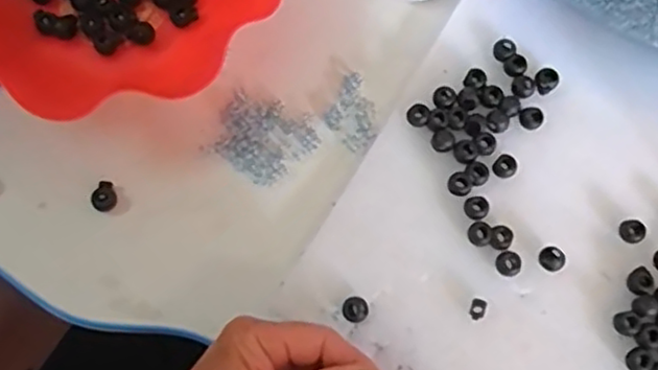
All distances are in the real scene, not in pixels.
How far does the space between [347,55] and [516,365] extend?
0.783ft

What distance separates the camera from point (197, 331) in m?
0.411

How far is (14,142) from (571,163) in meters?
0.367

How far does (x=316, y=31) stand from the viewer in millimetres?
493

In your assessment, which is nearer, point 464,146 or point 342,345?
point 342,345

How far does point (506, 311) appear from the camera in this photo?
0.415 metres

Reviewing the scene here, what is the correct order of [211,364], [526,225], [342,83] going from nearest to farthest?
[211,364] → [526,225] → [342,83]

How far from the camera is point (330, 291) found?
41.9 cm

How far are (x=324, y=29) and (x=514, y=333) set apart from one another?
249 mm

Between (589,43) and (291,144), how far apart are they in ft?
0.734

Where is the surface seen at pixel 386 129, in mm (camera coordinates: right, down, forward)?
(39, -38, 456)

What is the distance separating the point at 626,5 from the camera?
44.7cm

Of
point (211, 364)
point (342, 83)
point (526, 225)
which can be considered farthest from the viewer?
point (342, 83)

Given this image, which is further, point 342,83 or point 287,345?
point 342,83

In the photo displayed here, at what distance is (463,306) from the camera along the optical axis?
414 millimetres

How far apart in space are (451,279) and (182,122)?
203mm

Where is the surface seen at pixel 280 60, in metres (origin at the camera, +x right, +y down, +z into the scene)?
(-0.035, -0.089, 0.481)

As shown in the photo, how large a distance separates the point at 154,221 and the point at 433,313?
186 mm

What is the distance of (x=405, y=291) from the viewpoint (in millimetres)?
417

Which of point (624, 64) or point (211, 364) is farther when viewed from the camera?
point (624, 64)

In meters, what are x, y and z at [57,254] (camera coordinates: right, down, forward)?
(-0.171, 0.044, 0.426)

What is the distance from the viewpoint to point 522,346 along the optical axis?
16.19 inches

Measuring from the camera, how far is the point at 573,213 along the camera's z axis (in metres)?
0.436
